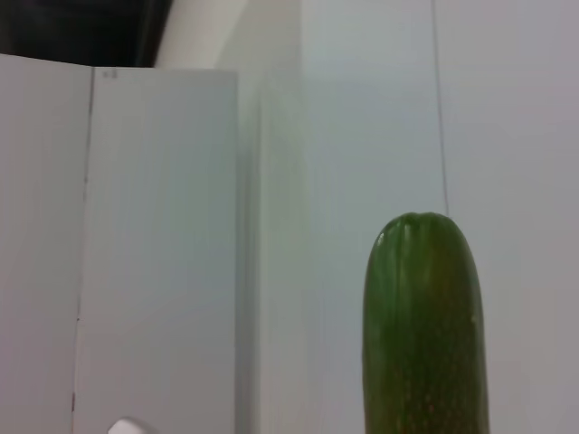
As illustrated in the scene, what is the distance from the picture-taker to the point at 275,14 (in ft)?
3.754

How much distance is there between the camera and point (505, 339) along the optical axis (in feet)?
1.652

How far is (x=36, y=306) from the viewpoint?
4.216 feet

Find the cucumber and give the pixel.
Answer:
(423, 325)

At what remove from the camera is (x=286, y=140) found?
3.444 ft

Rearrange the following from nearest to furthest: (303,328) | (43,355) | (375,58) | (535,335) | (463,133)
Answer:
(535,335) → (463,133) → (375,58) → (303,328) → (43,355)

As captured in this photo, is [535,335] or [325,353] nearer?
[535,335]

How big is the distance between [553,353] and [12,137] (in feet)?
4.245

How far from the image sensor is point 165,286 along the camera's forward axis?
130.0 cm

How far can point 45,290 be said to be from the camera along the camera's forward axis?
1.293 meters

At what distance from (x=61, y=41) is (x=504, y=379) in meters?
3.398

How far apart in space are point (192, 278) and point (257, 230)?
0.221m

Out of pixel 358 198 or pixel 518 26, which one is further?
pixel 358 198

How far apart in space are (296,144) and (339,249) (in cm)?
26.5

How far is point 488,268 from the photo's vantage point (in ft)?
1.730

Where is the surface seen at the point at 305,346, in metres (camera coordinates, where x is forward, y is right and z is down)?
(0.933, 0.016, 0.217)

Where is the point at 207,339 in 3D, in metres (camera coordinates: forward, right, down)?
(1.285, -0.206, 0.282)

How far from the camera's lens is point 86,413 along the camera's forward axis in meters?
1.247
